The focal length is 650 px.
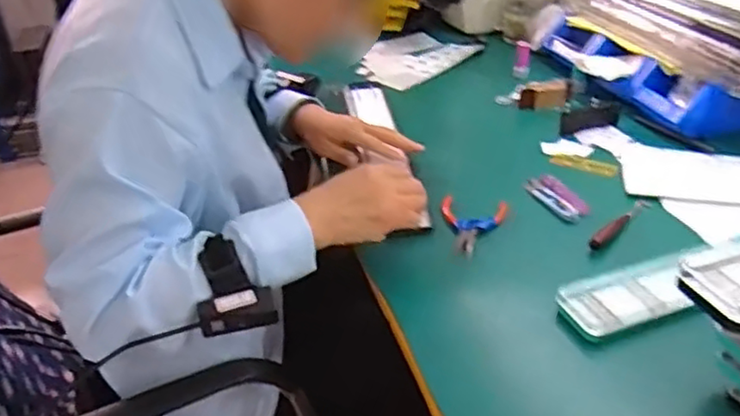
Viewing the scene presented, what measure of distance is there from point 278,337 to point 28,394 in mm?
311

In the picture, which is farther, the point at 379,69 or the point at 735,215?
the point at 379,69

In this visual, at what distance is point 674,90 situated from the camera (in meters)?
0.914

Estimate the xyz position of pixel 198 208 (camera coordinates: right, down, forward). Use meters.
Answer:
(-0.182, 0.000, 0.691)

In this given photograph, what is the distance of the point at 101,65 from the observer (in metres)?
0.579

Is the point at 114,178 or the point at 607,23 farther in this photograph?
the point at 607,23

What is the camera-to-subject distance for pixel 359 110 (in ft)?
3.306

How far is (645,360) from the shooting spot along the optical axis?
2.233 ft

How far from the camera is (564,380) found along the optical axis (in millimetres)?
727

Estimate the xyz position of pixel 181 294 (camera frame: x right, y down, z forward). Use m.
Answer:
(-0.173, 0.079, 0.598)

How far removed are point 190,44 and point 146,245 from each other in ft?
0.675

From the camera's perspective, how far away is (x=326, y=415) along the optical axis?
2.845 ft

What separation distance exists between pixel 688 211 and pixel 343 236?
1.287ft

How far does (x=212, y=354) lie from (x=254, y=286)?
0.197 metres

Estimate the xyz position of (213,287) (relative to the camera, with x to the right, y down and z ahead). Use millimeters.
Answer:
(-145, 74, 607)

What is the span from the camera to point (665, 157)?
0.826 metres

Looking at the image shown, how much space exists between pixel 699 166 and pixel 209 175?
1.911ft

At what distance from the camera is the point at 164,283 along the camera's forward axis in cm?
59.7

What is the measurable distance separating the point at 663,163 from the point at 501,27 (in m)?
0.555

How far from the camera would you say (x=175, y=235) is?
63.3 centimetres

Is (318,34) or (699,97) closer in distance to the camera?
(318,34)

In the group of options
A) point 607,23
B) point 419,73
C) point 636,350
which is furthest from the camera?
point 419,73

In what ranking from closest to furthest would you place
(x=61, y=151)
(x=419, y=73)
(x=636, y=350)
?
1. (x=61, y=151)
2. (x=636, y=350)
3. (x=419, y=73)
